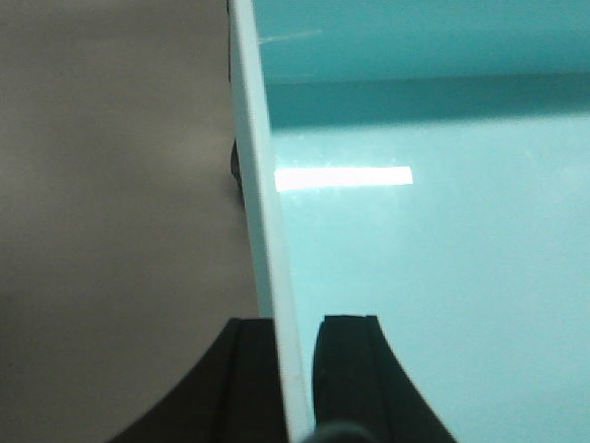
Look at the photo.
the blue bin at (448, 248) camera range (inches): 9
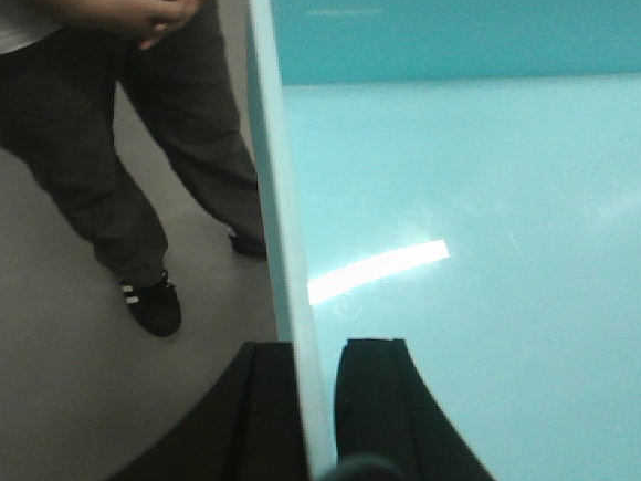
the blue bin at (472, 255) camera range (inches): 9
